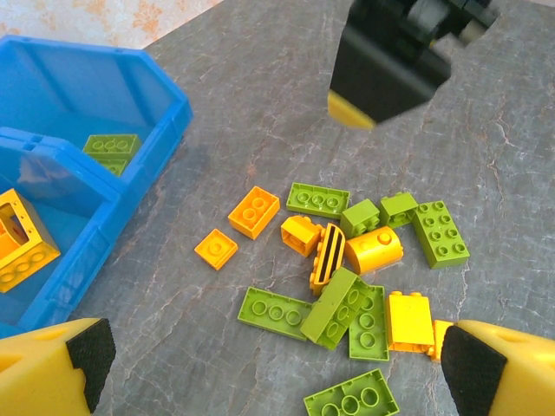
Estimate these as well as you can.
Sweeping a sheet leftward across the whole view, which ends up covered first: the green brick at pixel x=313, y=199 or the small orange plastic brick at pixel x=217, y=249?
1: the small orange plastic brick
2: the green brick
2
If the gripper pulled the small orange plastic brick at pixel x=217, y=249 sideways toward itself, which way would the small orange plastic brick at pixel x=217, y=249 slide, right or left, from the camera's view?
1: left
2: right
2
